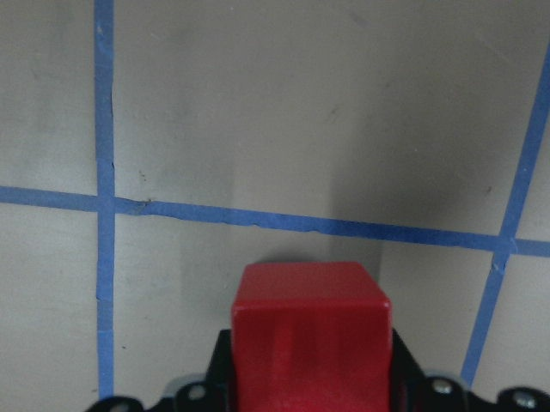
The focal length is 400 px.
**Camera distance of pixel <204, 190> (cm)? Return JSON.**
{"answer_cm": 23.1}

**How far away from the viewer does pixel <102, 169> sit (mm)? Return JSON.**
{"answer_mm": 227}

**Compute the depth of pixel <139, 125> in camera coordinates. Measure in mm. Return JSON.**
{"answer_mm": 221}

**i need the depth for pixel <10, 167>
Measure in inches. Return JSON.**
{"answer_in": 8.9}

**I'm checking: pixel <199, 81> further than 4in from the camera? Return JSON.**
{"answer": true}

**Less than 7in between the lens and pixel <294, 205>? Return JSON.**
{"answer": false}

